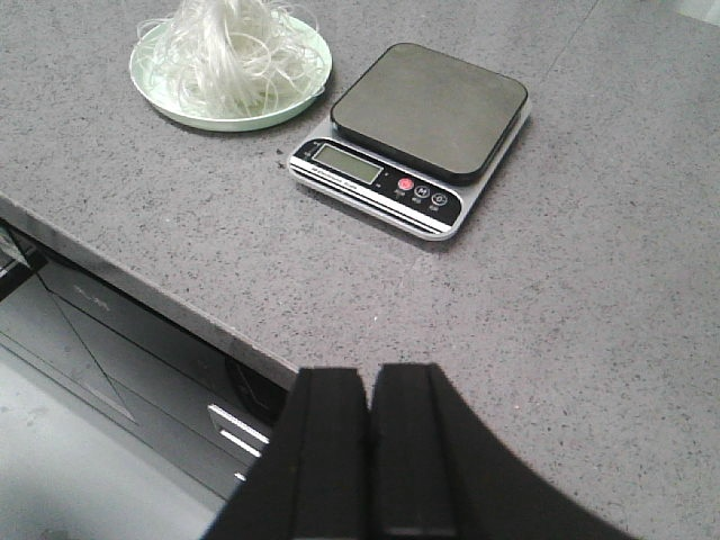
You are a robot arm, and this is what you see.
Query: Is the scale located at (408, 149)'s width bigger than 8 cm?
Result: yes
